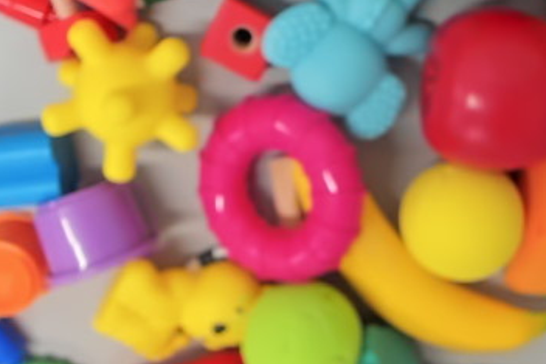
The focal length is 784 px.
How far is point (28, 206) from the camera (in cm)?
41.7
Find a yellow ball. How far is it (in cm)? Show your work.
Location: (461, 222)
Opposite edges: (398, 211), (522, 235)
Apparent size = √((522 - 398)² + (235 - 211)²) = 126 px
Actual size ≈ 6.1 cm
Distance from the camera = focal length · actual size / apparent size = 784 · 6.1 / 126 = 38.0 cm
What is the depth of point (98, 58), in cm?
35.7
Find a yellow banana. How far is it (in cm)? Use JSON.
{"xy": [432, 298], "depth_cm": 41.1}
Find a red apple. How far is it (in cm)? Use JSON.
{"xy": [504, 87], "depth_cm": 34.5}
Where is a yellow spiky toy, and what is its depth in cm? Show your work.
Location: (126, 94)
Opposite edges: (68, 97), (194, 108)
Apparent size = √((194 - 68)² + (108 - 97)²) = 126 px
Actual size ≈ 6.0 cm
Distance from the camera = focal length · actual size / apparent size = 784 · 6.0 / 126 = 37.3 cm
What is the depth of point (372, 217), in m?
0.40
